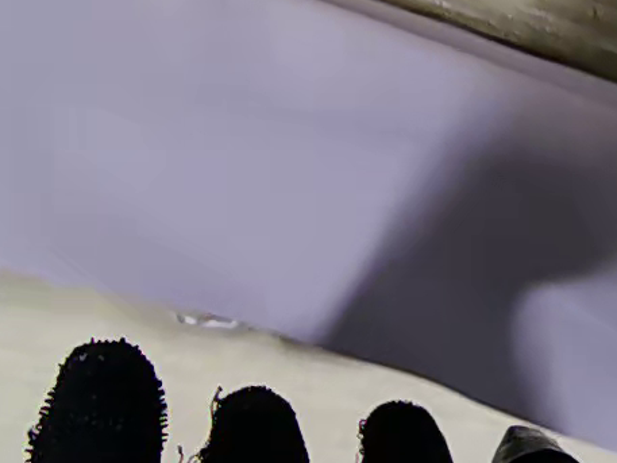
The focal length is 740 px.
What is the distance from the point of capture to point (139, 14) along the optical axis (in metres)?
0.09

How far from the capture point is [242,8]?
89 millimetres

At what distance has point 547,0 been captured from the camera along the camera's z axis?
0.08 meters

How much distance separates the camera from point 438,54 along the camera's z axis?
3.50 inches

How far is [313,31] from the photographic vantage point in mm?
89

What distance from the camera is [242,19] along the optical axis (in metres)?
0.09

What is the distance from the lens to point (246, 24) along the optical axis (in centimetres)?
9.0

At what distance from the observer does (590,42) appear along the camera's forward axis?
88 millimetres
